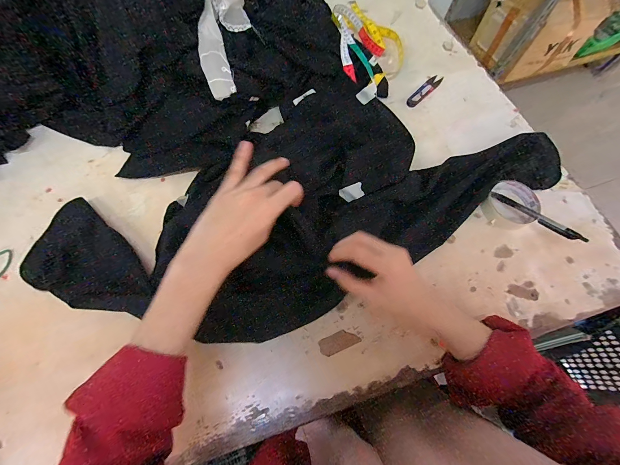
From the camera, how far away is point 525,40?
1.27 meters

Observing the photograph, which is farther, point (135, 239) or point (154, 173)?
point (154, 173)

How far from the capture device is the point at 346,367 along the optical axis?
14.47 inches

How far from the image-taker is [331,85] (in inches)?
20.22

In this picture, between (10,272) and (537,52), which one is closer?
(10,272)

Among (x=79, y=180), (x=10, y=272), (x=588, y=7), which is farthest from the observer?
(x=588, y=7)

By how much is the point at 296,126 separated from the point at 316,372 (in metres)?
0.40

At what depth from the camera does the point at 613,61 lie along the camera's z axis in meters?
1.66

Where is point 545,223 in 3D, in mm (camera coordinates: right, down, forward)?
(363, -14, 425)

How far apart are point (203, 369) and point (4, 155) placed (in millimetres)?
510

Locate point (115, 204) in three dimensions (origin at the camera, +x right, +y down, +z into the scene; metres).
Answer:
(-0.320, -0.045, 0.442)

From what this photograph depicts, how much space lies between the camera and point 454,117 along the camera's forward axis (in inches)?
21.66

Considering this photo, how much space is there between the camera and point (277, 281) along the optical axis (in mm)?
398

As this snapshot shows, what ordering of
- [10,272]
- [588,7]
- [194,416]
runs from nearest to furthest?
[194,416]
[10,272]
[588,7]

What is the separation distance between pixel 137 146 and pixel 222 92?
184 mm

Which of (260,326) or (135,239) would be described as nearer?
(260,326)

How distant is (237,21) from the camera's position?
472 mm

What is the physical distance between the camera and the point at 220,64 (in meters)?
0.44

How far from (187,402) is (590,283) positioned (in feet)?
1.98

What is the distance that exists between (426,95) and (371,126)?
0.17m

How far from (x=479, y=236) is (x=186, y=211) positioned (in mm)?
466

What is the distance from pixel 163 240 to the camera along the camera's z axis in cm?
37.5

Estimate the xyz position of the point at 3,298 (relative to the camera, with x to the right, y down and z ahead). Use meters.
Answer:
(-0.434, 0.094, 0.379)
